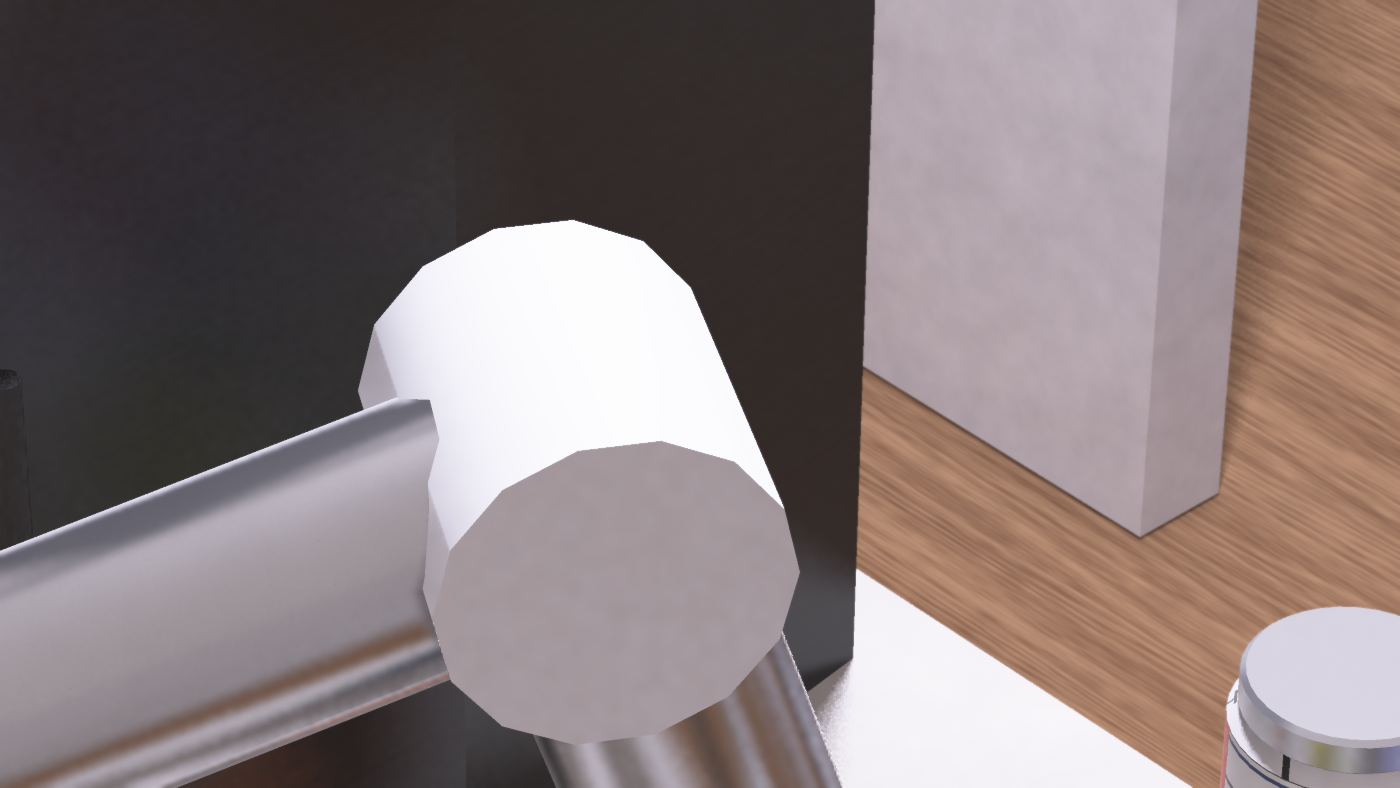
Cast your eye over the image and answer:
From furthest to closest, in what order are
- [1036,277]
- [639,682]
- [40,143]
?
1. [1036,277]
2. [40,143]
3. [639,682]

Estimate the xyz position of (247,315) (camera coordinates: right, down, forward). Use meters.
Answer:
(-0.145, -0.025, 1.755)

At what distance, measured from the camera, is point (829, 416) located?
2.054m

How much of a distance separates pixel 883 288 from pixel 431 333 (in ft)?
7.704

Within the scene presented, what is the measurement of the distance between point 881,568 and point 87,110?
2129mm

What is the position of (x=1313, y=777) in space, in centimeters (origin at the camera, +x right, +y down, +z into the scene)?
(21.1, 13.2, 188.2)

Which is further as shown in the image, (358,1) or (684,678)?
(358,1)

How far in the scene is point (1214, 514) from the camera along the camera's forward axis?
3816 millimetres

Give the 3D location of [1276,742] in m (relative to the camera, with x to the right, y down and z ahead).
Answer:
(0.199, 0.120, 1.886)

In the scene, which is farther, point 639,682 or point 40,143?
point 40,143

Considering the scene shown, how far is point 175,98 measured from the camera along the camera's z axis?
1.689 m

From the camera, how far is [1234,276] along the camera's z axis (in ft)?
12.223

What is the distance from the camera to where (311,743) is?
6.144 ft

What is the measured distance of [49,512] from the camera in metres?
1.731

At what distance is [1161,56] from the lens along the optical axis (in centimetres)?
357.3

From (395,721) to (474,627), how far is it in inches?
15.26

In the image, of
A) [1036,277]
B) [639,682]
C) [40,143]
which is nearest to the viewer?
[639,682]

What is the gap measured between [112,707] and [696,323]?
0.207 m

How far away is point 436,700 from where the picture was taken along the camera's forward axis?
1.910 m

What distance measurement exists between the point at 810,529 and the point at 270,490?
0.569m

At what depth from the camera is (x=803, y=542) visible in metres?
2.074

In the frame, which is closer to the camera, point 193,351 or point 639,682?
point 639,682

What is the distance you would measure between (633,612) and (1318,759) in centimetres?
42.5
